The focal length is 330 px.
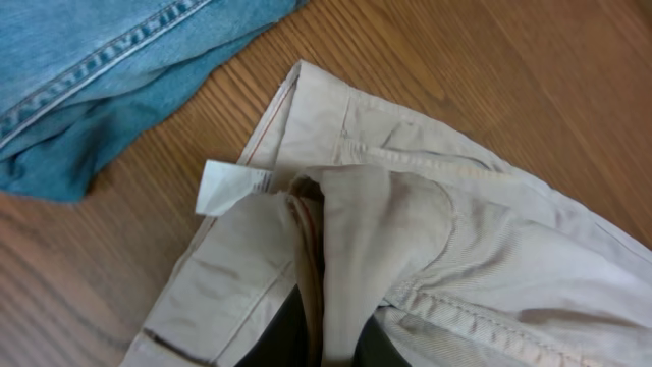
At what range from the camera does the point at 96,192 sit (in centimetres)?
20.0

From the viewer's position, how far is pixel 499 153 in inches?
11.16

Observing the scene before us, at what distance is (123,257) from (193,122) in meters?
0.094

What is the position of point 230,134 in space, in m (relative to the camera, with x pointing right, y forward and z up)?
(-0.065, 0.224, 0.034)

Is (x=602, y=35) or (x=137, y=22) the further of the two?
(x=602, y=35)

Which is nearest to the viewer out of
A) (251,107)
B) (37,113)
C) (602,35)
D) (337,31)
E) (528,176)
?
(37,113)

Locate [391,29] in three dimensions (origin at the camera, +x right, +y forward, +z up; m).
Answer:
(0.052, 0.264, 0.125)

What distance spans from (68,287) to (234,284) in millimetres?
96

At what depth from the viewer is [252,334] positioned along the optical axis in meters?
0.206

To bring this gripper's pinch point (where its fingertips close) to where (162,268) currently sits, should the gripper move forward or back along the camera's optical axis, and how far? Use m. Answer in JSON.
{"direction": "forward", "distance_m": 0.112}

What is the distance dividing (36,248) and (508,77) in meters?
0.371

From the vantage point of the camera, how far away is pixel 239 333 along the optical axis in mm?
206

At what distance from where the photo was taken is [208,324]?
0.205 metres

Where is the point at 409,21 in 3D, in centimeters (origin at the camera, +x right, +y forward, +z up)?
(6.7, 26.9, 13.3)

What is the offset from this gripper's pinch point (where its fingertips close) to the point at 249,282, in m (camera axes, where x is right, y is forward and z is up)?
(-0.048, 0.112, -0.028)

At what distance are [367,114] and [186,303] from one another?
0.589 feet

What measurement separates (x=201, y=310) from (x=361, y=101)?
0.181m

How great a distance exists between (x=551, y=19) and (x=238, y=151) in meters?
0.317

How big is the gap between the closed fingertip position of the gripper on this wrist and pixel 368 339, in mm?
34

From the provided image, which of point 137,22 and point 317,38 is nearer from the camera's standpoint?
point 137,22

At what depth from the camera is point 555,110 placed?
0.999 ft

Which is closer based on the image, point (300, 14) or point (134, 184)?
point (134, 184)

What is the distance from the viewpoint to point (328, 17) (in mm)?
251

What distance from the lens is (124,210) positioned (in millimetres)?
204

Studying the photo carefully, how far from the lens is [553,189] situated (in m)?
0.297

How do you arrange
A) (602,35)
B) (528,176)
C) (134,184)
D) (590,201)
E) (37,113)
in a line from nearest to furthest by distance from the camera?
(37,113) < (134,184) < (528,176) < (590,201) < (602,35)

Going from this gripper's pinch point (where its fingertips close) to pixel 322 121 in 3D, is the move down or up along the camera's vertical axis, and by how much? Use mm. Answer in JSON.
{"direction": "up", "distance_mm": 79}
